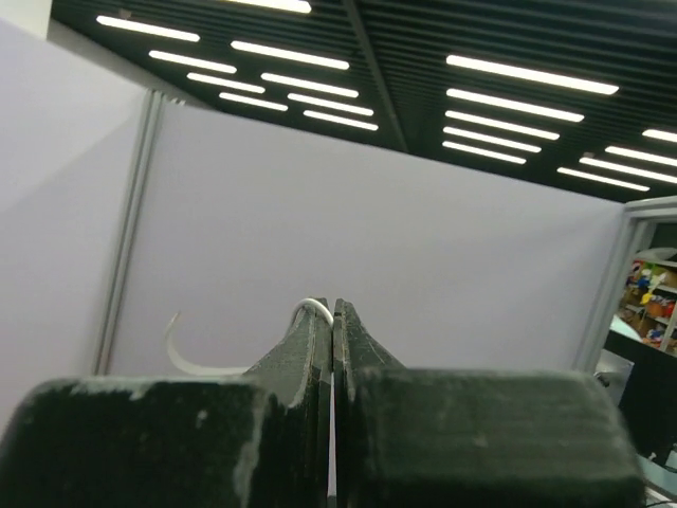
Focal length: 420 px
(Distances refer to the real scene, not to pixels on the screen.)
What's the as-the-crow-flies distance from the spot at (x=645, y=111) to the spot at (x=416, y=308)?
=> roughly 342.4 cm
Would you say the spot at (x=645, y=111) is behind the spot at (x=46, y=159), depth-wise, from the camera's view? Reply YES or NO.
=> YES
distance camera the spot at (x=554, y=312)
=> roughly 81.3 cm
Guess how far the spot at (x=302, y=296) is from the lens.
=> roughly 91.4 cm
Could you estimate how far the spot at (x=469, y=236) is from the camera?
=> roughly 84.1 cm
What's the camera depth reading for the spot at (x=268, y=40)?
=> roughly 375.1 cm
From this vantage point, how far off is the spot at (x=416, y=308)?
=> roughly 86.7 cm
